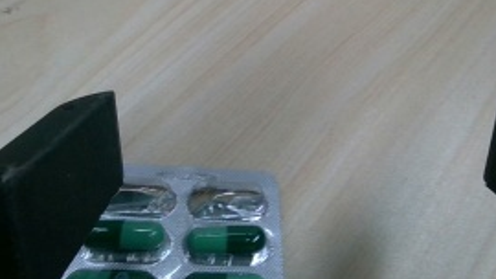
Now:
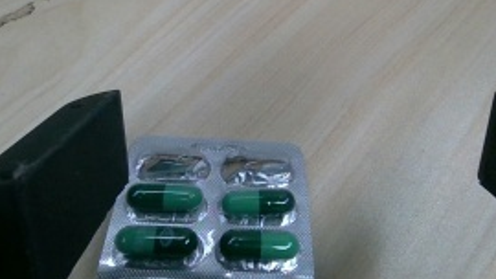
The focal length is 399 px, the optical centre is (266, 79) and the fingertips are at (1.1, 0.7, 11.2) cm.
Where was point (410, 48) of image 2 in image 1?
[394, 68]
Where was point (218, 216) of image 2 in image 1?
[182, 255]
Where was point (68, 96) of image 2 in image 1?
[26, 117]
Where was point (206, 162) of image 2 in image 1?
[172, 193]
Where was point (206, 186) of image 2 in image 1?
[170, 220]
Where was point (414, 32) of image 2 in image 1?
[398, 50]
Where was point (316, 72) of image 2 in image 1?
[295, 93]
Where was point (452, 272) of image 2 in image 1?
out of view
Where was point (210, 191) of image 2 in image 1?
[174, 226]
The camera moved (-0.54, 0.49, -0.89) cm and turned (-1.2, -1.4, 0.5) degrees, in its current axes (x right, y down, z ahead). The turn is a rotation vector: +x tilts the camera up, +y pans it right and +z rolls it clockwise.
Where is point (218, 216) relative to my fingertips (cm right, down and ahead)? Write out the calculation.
In image 1: (182, 255)
Lens distortion: small
With the camera's turn undone = (182, 255) rotated by (1.2, 1.4, -0.5) degrees = (194, 245)
Disparity in y = 245 - 216 = 29 px
Pixels from centre = 245 - 79 = 166 px
Depth = (focal length * move down - pixels from centre * move ahead) / disparity = (399 * 0.49 - 166 * (-0.89)) / 29 = (195.51 - (-147.74)) / 29 = 343.25 / 29 = 11.8 cm
Right of the camera = (x - centre x) * depth / focal length = (218 - 266) * 11.8 / 399 = -1.4 cm
Down from the camera = (y - centre y) * depth / focal length = (216 - 79) * 11.8 / 399 = 4.1 cm
Offset = (right, down, depth) - fingertips = (-1.4, 4.1, 11.8) - (1.1, 0.7, 11.2) = (-2.5, 3.4, 0.6) cm
Would the fingertips close on that exact spot? no
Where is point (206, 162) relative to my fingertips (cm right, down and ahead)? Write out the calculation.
In image 1: (172, 193)
Lens distortion: small
With the camera's turn undone = (172, 193) rotated by (1.2, 1.4, -0.5) degrees = (184, 184)
Disparity in x = 184 - 206 = -22 px
Pixels from centre = 184 - 266 = -82 px
Depth = (focal length * move right - pixels from centre * move ahead) / disparity = (399 * (-0.54) - (-82) * (-0.89)) / (-22) = (-215.46 - 72.98) / (-22) = -288.44 / (-22) = 13.1 cm
Right of the camera = (x - centre x) * depth / focal length = (206 - 266) * 13.1 / 399 = -2.0 cm
Down from the camera = (y - centre y) * depth / focal length = (162 - 79) * 13.1 / 399 = 2.7 cm
Offset = (right, down, depth) - fingertips = (-2.0, 2.7, 13.1) - (1.1, 0.7, 11.2) = (-3.1, 2.0, 1.9) cm
Would the fingertips close on that exact spot? no
